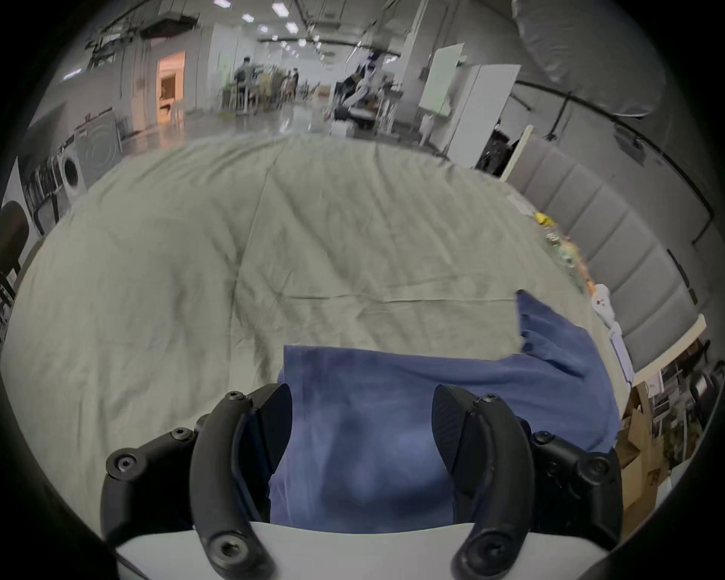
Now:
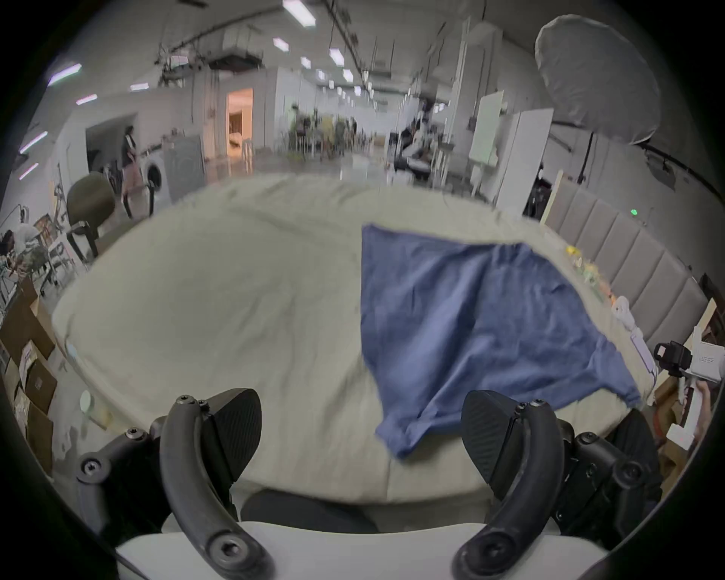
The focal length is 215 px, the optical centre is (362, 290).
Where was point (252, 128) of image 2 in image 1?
[182, 90]
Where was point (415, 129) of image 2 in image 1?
[360, 77]
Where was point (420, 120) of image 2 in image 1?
[365, 68]
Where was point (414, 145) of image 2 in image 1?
[357, 93]
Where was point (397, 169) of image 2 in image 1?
[337, 118]
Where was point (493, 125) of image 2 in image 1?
[448, 75]
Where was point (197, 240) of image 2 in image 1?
out of view
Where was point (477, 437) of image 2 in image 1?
on the gripper
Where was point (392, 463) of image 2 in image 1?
out of view
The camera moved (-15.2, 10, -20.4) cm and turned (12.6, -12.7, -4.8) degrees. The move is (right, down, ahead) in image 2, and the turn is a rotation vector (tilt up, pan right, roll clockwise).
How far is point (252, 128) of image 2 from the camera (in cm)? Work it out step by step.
Same point in image 1: (182, 90)
Lens distortion: too large to triangulate
Estimated depth ≈ 485.4 cm
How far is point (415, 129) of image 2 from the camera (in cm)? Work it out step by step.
Same point in image 1: (360, 77)
Lens distortion: too large to triangulate
Estimated depth ≈ 325.1 cm
